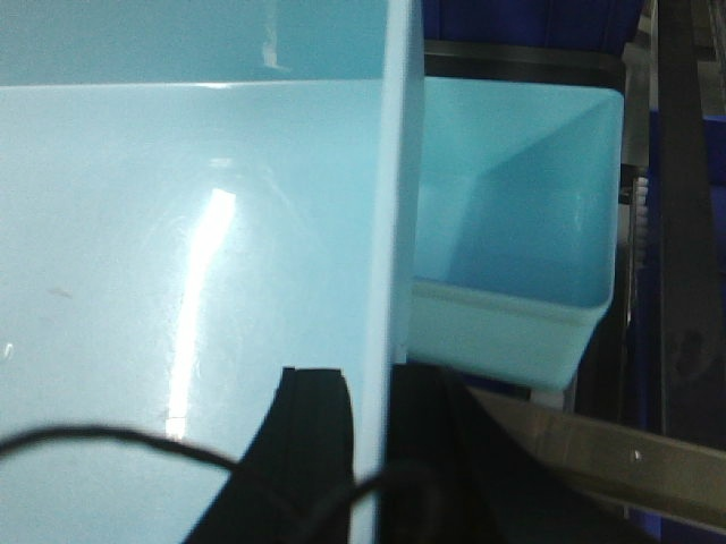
Give me the depth of the dark upright post located at (681, 227). I need it in cm. Tell me briefly.

46.1 cm or so.

Give me the depth of pixel (230, 325). I need it in cm. Tell me briefly.

20.2 cm or so.

Give me the depth of pixel (120, 425). I need it in cm. Tell me briefly.

19.8 cm or so.

